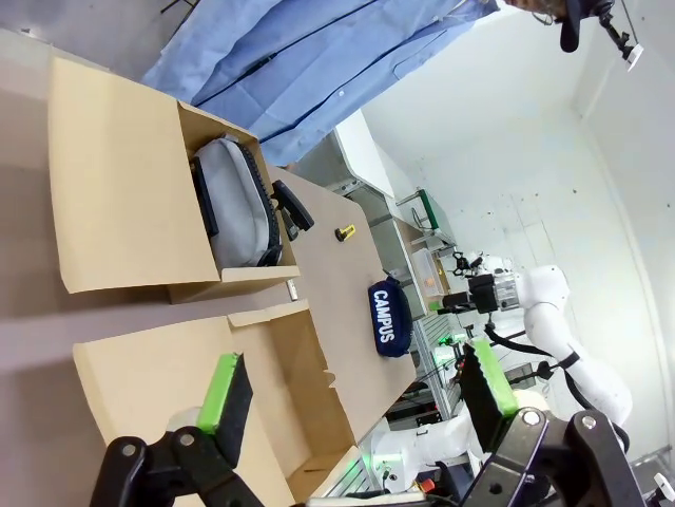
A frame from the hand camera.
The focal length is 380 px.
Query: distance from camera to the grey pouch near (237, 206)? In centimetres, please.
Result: 48.8
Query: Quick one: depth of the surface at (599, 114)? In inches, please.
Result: 108.5
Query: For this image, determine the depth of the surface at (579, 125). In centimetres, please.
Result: 303.1
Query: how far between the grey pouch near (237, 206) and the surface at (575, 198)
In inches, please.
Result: 135.3
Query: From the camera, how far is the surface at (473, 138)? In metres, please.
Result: 3.337
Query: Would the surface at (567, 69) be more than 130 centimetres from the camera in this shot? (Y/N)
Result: Y
